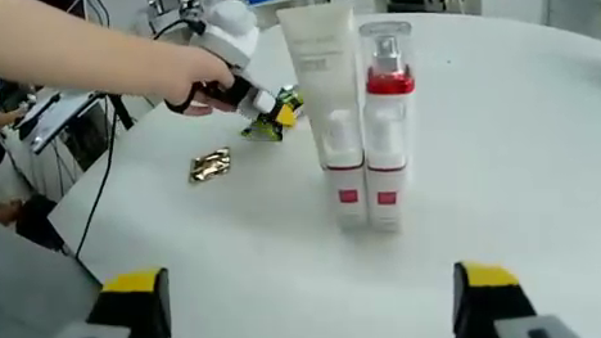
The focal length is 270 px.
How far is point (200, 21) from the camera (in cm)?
27.6
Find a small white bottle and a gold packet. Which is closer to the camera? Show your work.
Small white bottle: pixel (343, 134), depth ≈ 18.2 cm
Gold packet: pixel (215, 163), depth ≈ 36.8 cm
Compare the depths: 18.2 < 36.8
Closer: small white bottle
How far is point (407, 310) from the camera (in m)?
0.17
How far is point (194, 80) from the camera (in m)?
0.26
